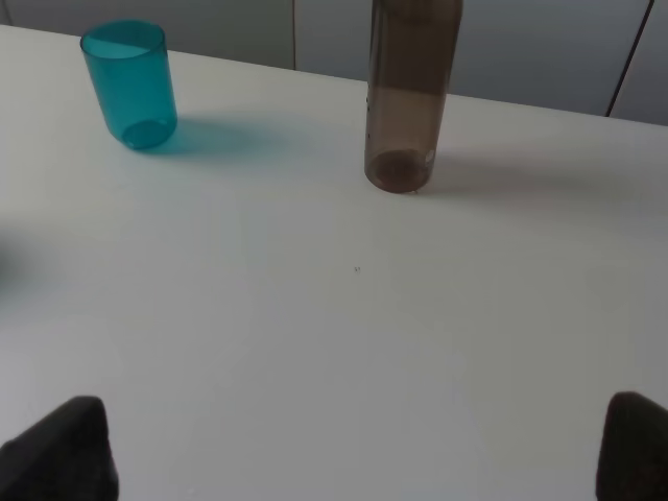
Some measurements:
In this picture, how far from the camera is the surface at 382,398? Roughly 41.0 cm
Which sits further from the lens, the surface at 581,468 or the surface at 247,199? The surface at 247,199
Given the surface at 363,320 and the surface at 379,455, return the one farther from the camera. The surface at 363,320
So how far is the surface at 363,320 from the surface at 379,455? Roughly 10.1 cm
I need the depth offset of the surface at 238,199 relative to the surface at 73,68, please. Roughly -11.4 cm
